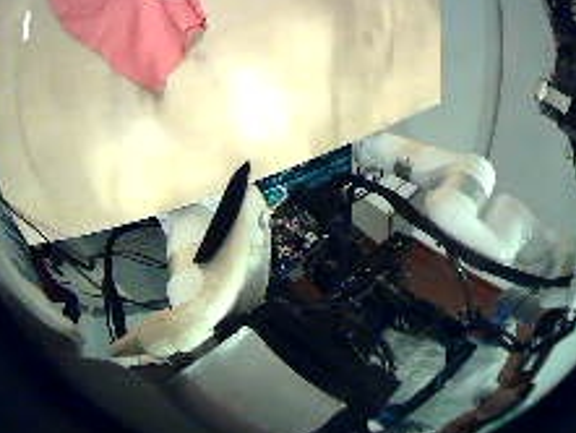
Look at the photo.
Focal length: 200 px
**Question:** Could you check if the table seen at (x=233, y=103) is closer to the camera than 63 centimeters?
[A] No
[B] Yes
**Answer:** B

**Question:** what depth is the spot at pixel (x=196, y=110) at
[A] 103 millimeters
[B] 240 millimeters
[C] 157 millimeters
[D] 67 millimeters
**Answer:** B

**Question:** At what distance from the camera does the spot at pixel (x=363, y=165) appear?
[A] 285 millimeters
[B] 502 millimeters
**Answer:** B

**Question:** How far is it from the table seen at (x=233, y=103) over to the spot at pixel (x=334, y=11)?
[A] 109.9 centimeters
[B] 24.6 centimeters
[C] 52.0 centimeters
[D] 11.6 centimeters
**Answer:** B

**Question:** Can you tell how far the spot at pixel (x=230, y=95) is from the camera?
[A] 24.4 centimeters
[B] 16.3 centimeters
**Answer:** A

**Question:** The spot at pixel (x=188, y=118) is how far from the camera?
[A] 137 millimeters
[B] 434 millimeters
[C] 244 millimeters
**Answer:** C

